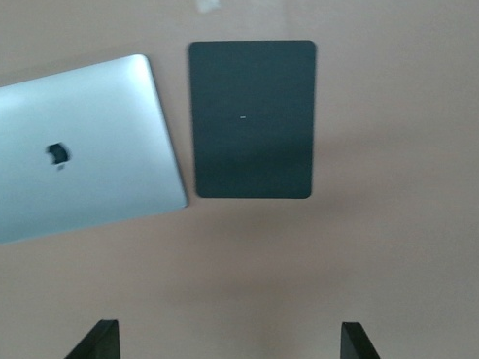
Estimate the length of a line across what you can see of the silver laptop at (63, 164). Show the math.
Real size ≈ 20.7 cm
Opposite edges: (42, 78), (79, 227)
Size in the image = √((79 - 42)² + (227 - 78)²) = 154 px
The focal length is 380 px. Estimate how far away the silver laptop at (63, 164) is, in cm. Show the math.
Distance = focal length · real size / size in the image = 380 · 20.7 / 154 = 51.1 cm
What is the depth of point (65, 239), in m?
0.56
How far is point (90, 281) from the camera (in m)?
0.58
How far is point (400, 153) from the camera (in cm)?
49.8
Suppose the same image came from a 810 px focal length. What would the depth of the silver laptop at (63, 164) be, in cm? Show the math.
Distance = focal length · real size / size in the image = 810 · 20.7 / 154 = 108.9 cm
